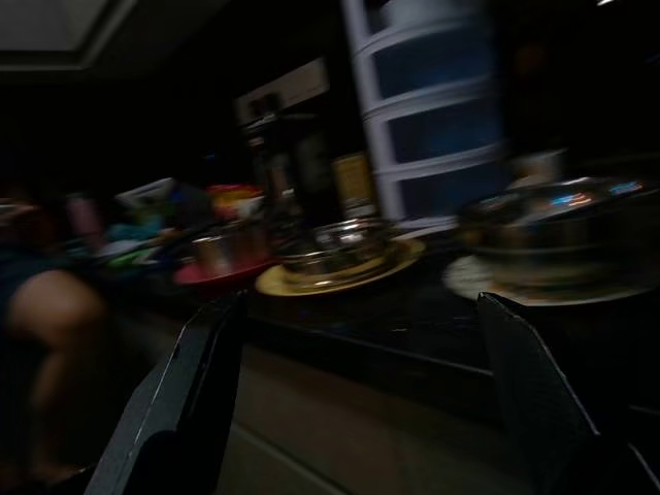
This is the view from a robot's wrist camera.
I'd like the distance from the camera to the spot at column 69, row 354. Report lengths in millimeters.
Close to 830 millimeters.
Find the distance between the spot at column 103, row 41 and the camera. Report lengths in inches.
Maybe 39.9 inches.
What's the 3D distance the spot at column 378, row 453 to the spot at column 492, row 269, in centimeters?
The distance is about 22.4 centimeters.
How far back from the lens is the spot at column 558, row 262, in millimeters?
Its depth is about 303 millimeters.
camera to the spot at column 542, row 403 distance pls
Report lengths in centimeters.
It's 7.6 centimeters away.
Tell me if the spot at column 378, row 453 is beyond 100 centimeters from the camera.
no
